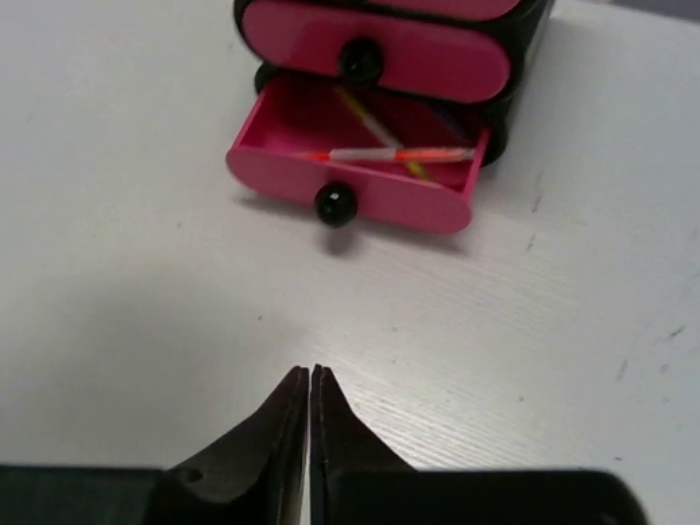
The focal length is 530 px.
> How wide does the black knob seen at column 335, row 199 measure?
29mm
> Guess how far the black knob seen at column 335, row 199 is from the lens.
351mm
> Depth to the bottom drawer seen at column 301, row 116, please.
422mm
